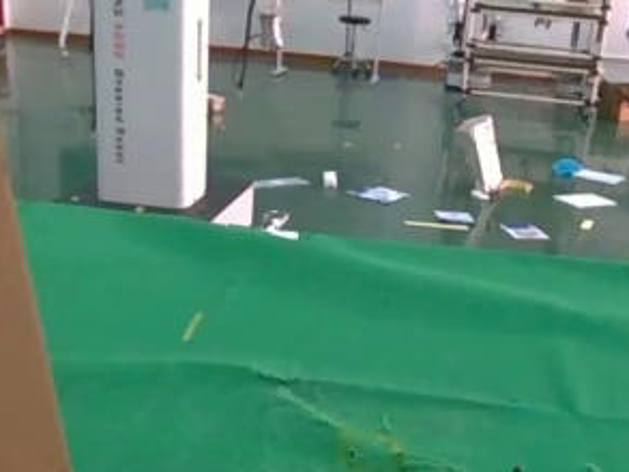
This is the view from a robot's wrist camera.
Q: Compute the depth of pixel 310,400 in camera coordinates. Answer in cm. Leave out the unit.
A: 54.5
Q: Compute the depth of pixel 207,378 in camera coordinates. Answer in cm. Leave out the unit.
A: 56.6
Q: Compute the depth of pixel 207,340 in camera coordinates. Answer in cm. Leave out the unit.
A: 61.8
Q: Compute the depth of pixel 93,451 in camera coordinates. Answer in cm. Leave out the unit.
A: 47.7
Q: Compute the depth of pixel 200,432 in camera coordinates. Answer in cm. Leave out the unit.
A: 50.3
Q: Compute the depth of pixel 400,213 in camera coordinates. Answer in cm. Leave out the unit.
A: 356.5
